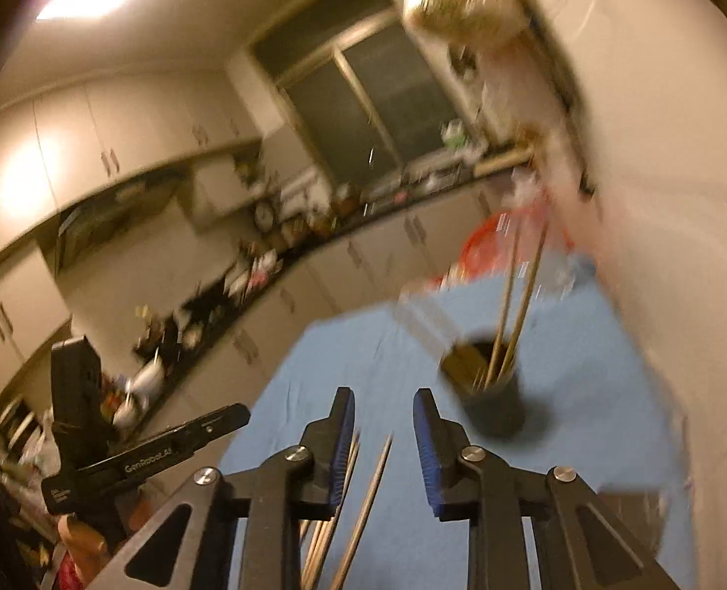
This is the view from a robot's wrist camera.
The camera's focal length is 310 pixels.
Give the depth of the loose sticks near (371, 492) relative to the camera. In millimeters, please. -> 305
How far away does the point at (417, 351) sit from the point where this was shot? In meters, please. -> 0.513
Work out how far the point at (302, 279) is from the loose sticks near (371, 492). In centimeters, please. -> 161.0
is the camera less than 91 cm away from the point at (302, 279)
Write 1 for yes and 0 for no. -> 0
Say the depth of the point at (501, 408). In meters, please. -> 0.262
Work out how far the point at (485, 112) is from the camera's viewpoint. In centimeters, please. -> 151.4
